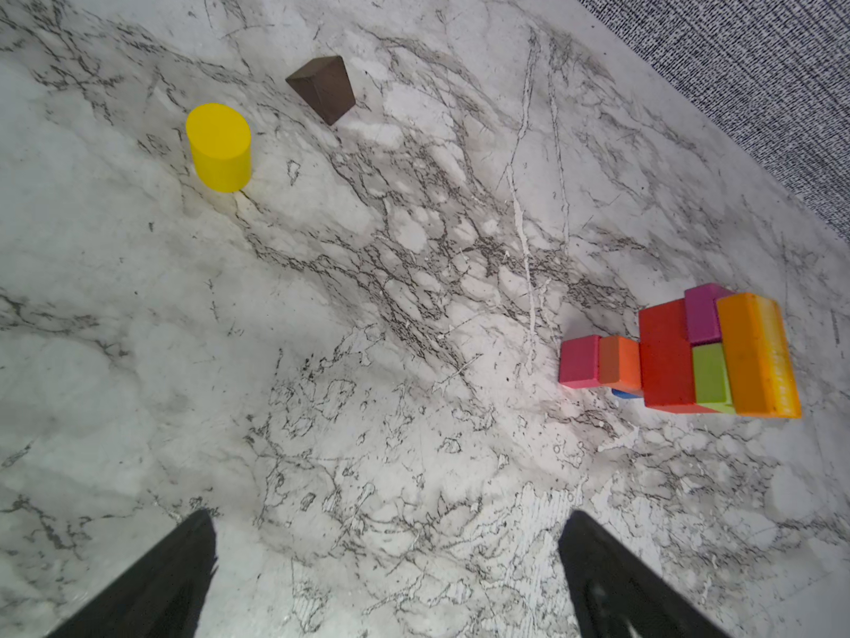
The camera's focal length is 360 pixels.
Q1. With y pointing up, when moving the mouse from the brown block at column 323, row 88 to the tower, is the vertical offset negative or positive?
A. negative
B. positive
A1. A.

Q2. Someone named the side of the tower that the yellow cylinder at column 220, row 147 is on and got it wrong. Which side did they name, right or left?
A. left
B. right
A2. B.

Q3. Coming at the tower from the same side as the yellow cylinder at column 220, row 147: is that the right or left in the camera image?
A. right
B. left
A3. B.

